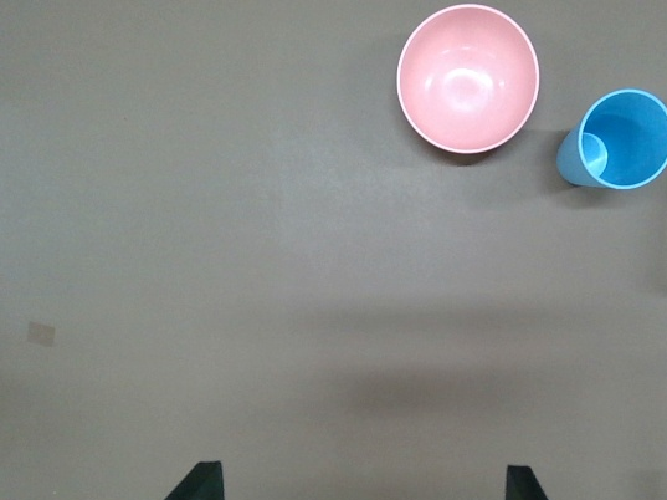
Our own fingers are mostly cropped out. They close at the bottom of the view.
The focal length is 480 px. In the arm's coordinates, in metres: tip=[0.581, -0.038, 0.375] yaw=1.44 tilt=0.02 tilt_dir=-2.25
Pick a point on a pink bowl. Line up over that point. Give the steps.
Pink bowl: at (467, 67)
Going straight down, the gripper lands at: (392, 318)
Gap right in the image ≈ 0.080 m
Gap up in the image ≈ 0.259 m
Image right, in the arm's axes = (cos(yaw), sin(yaw)) = (cos(1.44), sin(1.44)) = (0.130, 0.991)
Image up, in the arm's axes = (-sin(yaw), cos(yaw)) = (-0.991, 0.130)
Move = gap right × image right + gap up × image up = 0.080 × (0.130, 0.991) + 0.259 × (-0.991, 0.130) = (-0.246, 0.113) m
New position = tip + move = (0.581, -0.038) + (-0.246, 0.113) = (0.335, 0.075) m
Distance to move = √((-0.246)² + 0.113²) = 0.271 m
Lined up to begin with (within 0.02 m)? 0.271 ≥ 0.02, so no
